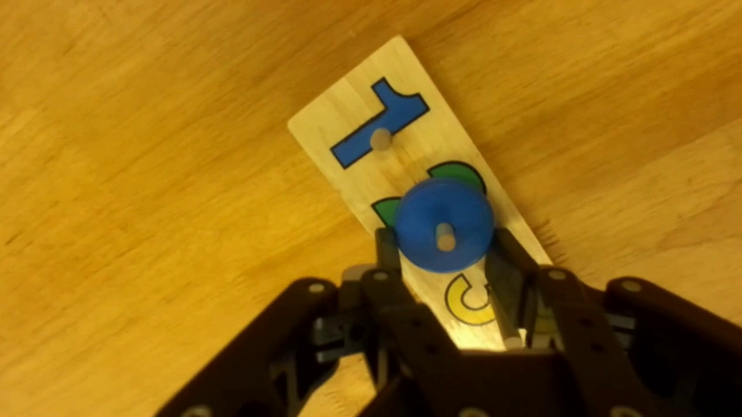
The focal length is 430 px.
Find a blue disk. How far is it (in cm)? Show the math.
Location: (442, 200)
Endpoints: (396, 212), (491, 238)
Apparent size = sqrt((491 - 396)^2 + (238 - 212)^2) = 98 px
True size: about 3.7 cm
Depth = focal length * true size / apparent size = 430 * 3.7 / 98 = 16.2 cm
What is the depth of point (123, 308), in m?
0.216
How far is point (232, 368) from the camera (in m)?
0.087
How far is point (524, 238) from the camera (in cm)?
17.9
